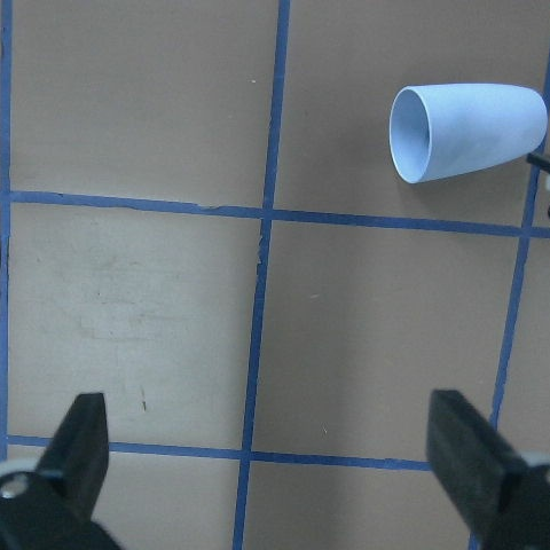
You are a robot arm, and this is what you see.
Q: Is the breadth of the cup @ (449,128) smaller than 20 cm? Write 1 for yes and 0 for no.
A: 1
